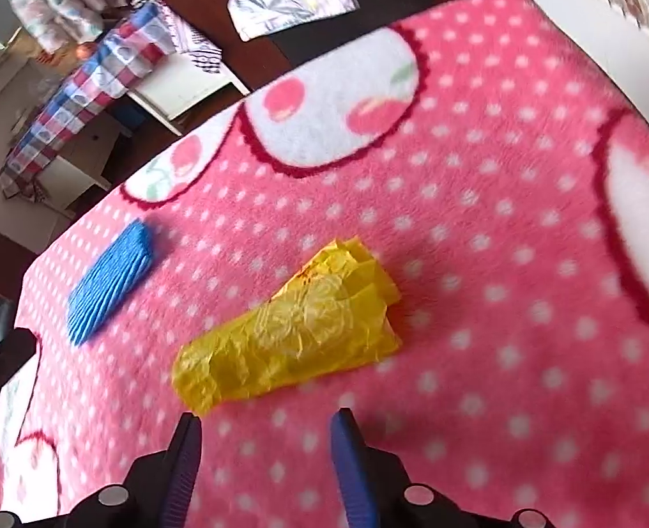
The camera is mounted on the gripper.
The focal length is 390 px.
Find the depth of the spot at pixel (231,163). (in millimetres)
236mm, roughly.
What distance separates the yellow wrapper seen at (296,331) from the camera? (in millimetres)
131mm.
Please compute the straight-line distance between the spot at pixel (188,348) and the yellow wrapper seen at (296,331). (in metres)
Best guess: 0.051m.
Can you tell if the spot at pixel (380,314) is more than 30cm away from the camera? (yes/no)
No
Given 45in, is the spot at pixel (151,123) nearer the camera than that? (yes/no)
No
